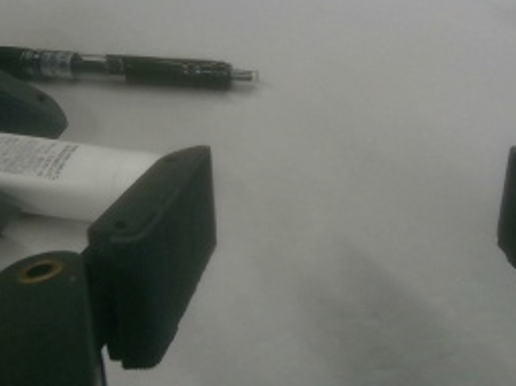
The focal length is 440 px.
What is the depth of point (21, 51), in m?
0.182
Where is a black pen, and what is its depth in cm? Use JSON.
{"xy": [29, 63], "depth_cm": 18.0}
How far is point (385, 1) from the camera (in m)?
0.236
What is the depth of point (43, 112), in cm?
14.9
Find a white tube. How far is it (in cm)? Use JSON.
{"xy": [65, 178], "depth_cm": 12.8}
